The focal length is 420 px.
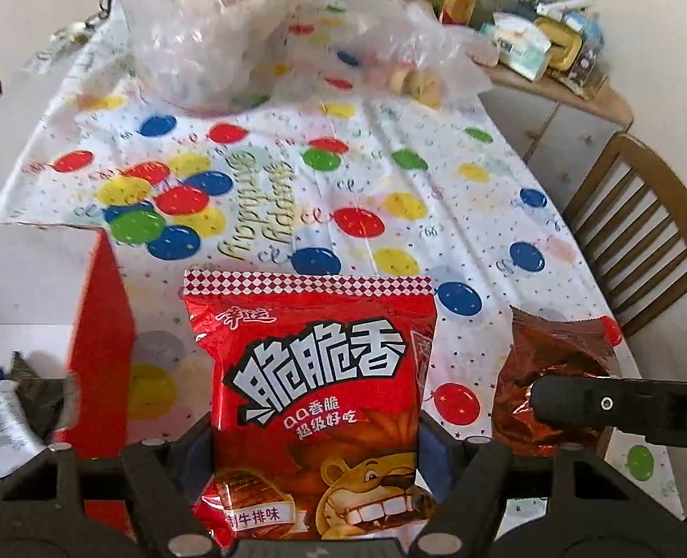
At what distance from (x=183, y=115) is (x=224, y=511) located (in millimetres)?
463

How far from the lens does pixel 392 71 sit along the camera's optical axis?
0.583 metres

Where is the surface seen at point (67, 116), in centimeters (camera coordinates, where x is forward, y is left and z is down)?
(41.1, 32.7, -20.7)

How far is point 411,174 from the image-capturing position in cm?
47.1

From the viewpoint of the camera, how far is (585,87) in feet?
2.917

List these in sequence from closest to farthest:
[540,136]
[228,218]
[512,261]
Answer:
[228,218], [512,261], [540,136]

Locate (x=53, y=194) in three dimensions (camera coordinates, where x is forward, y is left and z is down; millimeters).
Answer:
(344, 283, -91)

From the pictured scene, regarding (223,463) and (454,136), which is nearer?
(223,463)

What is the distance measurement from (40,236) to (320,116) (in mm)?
379

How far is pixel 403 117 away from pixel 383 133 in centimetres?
6.9

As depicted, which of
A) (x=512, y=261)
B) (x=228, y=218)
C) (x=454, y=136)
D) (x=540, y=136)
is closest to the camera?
(x=228, y=218)

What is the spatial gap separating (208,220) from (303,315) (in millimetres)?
259

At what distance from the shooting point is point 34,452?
176mm

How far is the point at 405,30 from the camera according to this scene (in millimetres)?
518

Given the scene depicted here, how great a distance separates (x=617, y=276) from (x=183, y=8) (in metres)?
1.091

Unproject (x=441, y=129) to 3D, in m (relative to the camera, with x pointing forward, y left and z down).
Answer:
(0.565, -0.139, -0.211)

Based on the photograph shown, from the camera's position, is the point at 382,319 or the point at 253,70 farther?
the point at 253,70

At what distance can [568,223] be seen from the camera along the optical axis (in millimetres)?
1087

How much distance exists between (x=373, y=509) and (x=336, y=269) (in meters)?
0.256

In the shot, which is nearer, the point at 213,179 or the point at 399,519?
the point at 399,519

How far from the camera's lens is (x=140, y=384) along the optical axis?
0.261 meters

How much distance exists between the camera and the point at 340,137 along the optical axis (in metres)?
0.485

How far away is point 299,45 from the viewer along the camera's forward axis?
62.7 centimetres
